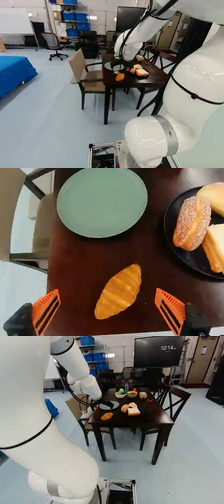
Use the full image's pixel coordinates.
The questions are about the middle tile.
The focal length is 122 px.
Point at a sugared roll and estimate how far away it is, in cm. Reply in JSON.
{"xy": [193, 223], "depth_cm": 25.5}
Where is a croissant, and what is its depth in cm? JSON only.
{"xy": [118, 291], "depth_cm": 24.3}
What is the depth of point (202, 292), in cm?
27.0
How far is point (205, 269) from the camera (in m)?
0.279
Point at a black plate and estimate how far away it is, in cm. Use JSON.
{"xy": [194, 263], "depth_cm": 28.6}
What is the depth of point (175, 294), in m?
0.274
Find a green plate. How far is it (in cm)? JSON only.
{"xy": [102, 201], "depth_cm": 35.4}
